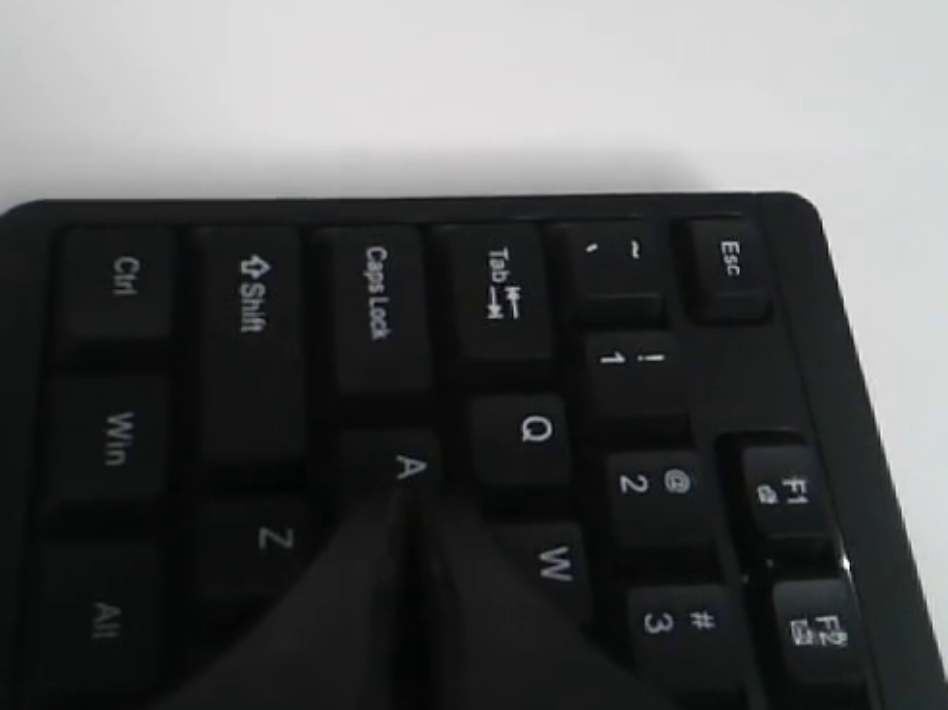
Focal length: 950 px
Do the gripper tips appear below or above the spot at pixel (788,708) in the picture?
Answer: Above
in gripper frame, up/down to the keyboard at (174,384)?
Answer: 0.8 in up
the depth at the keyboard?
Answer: Roughly 5.3 in
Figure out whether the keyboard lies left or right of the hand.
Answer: Left
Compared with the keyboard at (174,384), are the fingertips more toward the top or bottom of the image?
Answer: Bottom
